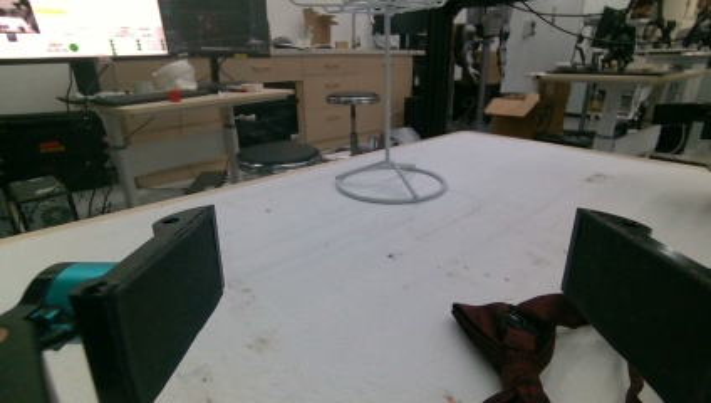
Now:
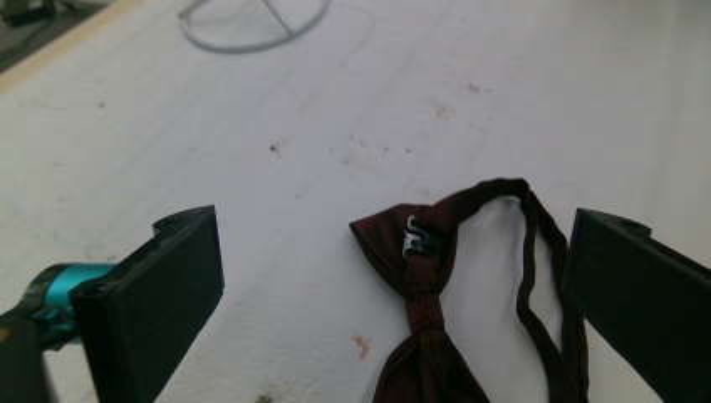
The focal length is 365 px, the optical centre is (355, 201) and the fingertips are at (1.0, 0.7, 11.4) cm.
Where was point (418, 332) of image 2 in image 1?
[516, 385]
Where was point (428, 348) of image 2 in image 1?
[526, 397]
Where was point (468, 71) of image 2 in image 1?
[562, 242]
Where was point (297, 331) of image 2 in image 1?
[390, 376]
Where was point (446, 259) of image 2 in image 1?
[544, 346]
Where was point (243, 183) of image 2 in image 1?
[362, 271]
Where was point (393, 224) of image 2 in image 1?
[492, 314]
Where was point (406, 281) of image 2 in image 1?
[505, 345]
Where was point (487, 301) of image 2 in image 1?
[590, 401]
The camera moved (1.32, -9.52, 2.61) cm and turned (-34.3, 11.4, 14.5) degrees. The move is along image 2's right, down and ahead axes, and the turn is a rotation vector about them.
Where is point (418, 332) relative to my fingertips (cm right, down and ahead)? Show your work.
Match in image 1: (516, 385)
Lens distortion: small
Without the rotation = (516, 385) rotated by (34.3, -11.4, -14.5) degrees = (435, 120)
Shift in y = 120 − 332 = -212 px
Pixels from centre = 120 − 201 = -81 px
Depth = (focal length × move down − pixels from centre × move ahead) / shift = (365 × (-9.52) − (-81) × 2.61) / (-212) = (-3474.8 − (-211.41)) / (-212) = -3263.39 / (-212) = 15.4 cm
Right of the camera = (x − centre x) × depth / focal length = (418 − 355) × 15.4 / 365 = 2.7 cm
Down from the camera = (y − centre y) × depth / focal length = (332 − 201) × 15.4 / 365 = 5.5 cm
Offset = (right, down, depth) − fingertips = (2.7, 5.5, 15.4) − (1.0, 0.7, 11.4) = (1.7, 4.8, 4.0) cm
Between the fingers? no
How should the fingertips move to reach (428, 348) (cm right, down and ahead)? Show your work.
Match in image 1: (526, 397)
Lens distortion: small
Without the rotation = (526, 397) rotated by (34.3, -11.4, -14.5) degrees = (443, 127)
Shift in y = 127 − 348 = -221 px
Pixels from centre = 127 − 201 = -74 px
Depth = (focal length × move down − pixels from centre × move ahead) / shift = (365 × (-9.52) − (-74) × 2.61) / (-221) = (-3474.8 − (-193.14)) / (-221) = -3281.66 / (-221) = 14.8 cm
Right of the camera = (x − centre x) × depth / focal length = (428 − 355) × 14.8 / 365 = 3.0 cm
Down from the camera = (y − centre y) × depth / focal length = (348 − 201) × 14.8 / 365 = 6.0 cm
Offset = (right, down, depth) − fingertips = (3.0, 6.0, 14.8) − (1.0, 0.7, 11.4) = (2.0, 5.3, 3.4) cm
Between the fingers? no
